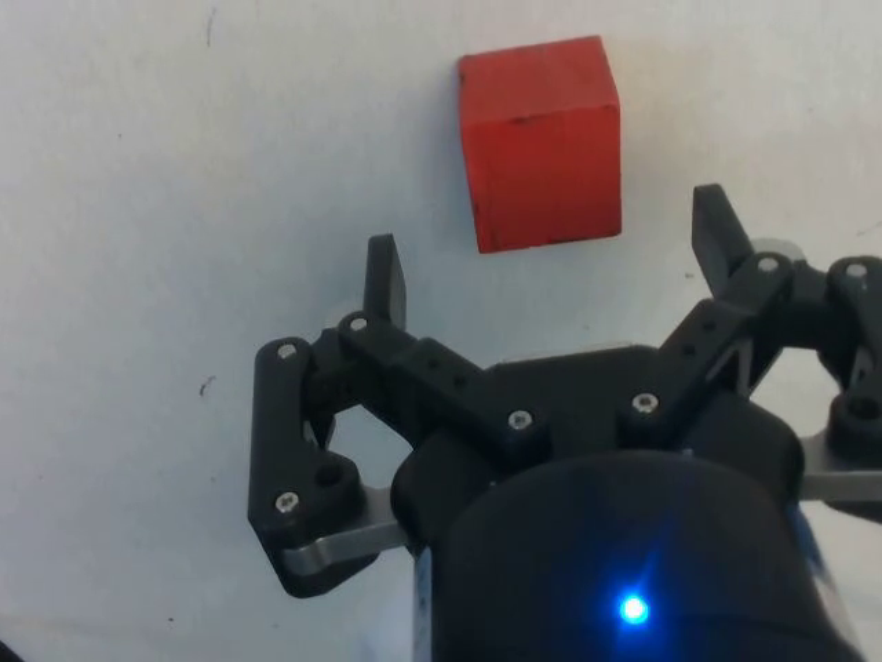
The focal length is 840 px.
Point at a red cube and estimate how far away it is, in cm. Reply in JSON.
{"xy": [540, 124], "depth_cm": 25.6}
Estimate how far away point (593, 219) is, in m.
0.277
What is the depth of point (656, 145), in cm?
31.5
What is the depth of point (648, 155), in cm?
31.7
